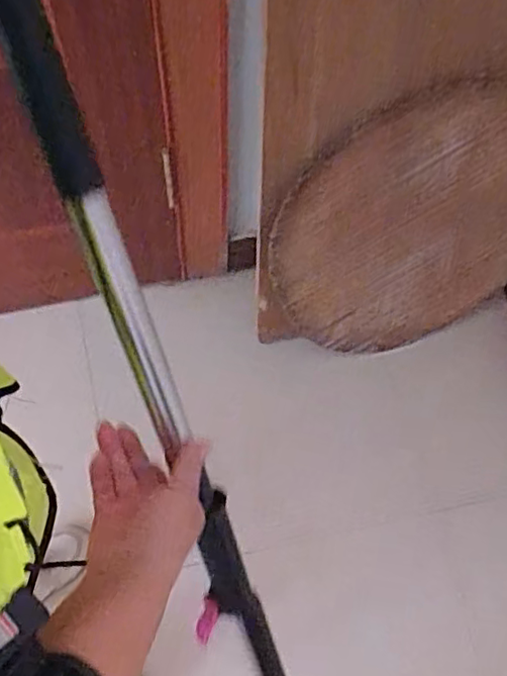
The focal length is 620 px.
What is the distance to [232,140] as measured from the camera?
1233 mm

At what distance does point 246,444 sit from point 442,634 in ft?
2.214

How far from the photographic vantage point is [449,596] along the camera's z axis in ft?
4.552

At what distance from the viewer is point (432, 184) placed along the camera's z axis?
1.108 metres

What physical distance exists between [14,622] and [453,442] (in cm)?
130.2

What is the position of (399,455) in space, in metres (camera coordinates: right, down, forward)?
(0.360, 0.292, 1.518)

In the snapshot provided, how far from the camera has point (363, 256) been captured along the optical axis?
1196 mm

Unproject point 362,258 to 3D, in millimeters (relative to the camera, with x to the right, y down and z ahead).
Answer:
(199, -141, 1197)

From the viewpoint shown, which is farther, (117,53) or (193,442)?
(117,53)

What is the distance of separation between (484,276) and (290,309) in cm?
38.7

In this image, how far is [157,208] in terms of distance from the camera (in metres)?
1.267

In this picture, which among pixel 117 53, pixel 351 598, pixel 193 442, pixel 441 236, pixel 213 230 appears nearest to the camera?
pixel 193 442

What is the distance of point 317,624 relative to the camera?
1.505 metres

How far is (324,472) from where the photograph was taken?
160.2 cm

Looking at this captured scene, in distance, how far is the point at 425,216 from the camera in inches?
45.56

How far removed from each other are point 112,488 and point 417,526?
1.200 meters

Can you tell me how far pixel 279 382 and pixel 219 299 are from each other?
271 mm

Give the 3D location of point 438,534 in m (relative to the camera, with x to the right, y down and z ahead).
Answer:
(0.443, 0.468, 1.439)

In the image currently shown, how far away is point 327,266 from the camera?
3.941 feet

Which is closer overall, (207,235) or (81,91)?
(81,91)

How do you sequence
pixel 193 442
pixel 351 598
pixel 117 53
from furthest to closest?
pixel 351 598 > pixel 117 53 > pixel 193 442

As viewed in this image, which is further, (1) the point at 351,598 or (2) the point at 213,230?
(1) the point at 351,598

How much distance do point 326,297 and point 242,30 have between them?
461 millimetres
